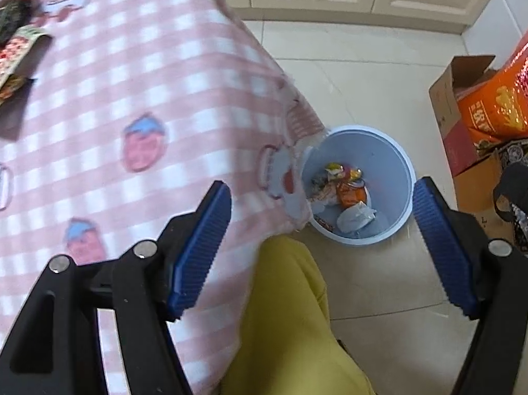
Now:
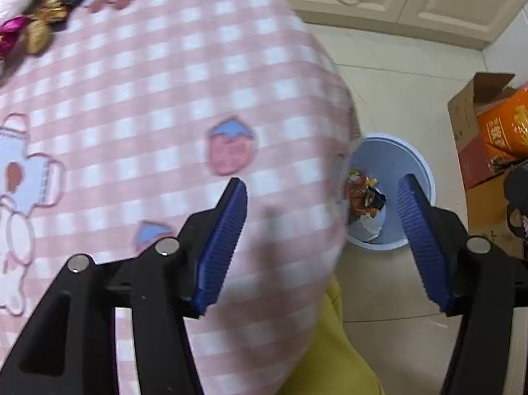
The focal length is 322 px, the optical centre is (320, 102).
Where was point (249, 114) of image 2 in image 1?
[161, 110]
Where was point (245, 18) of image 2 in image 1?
[166, 17]
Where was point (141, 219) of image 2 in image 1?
[70, 217]
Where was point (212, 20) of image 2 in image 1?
[136, 22]
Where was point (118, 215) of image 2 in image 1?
[53, 214]
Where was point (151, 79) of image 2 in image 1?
[81, 85]
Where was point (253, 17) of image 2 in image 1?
[173, 15]
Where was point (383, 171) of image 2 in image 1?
[364, 164]
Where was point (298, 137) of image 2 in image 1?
[206, 129]
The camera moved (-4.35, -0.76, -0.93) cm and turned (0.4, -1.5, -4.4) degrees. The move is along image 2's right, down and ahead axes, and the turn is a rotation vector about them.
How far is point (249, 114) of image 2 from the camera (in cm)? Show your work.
In image 1: (161, 110)
Lens distortion: too large to triangulate
Estimated depth ≈ 17.0 cm
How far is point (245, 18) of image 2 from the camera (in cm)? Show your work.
In image 1: (166, 17)
Lens distortion: too large to triangulate
Estimated depth ≈ 20.1 cm
